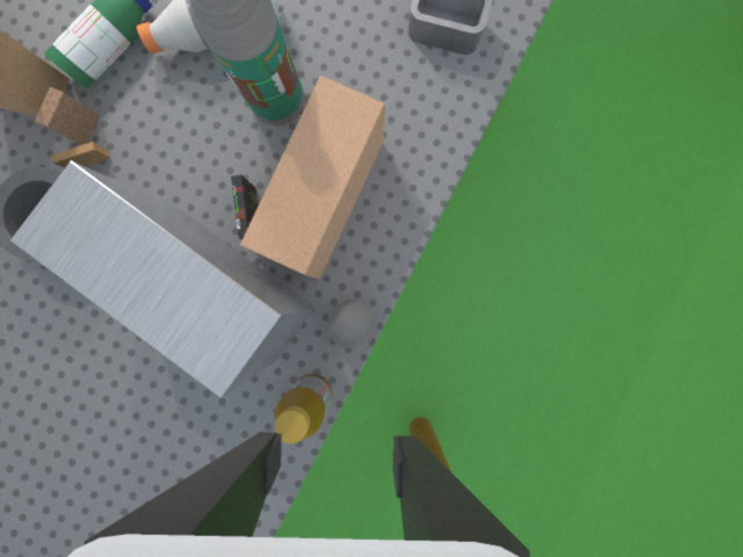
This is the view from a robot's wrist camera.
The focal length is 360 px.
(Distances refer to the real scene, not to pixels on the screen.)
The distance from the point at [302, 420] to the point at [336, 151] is 25.9 cm.
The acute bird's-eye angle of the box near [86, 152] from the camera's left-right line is 18°.
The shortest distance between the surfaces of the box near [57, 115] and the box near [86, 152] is 1.3 cm.
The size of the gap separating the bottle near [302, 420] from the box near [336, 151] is 11.6 cm.
